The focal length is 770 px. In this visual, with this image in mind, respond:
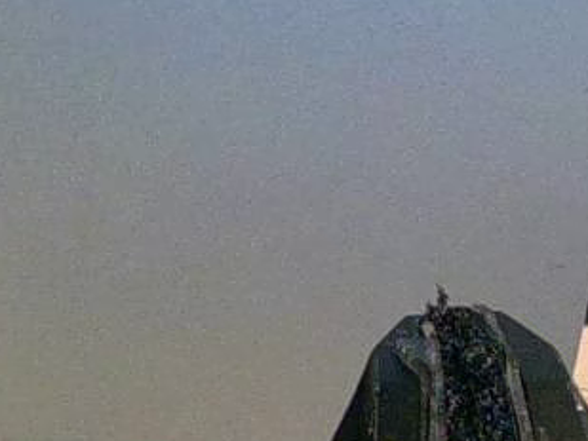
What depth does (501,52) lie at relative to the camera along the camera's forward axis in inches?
27.62

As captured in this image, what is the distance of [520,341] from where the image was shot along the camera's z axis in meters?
0.112

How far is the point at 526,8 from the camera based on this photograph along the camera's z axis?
680mm

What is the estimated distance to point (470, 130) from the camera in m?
0.743

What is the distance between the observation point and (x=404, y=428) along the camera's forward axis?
0.076 metres

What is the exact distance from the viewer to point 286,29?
2.354 ft

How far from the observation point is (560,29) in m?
0.685

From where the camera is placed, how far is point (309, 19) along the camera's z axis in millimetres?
710

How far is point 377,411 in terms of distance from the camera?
7.8cm
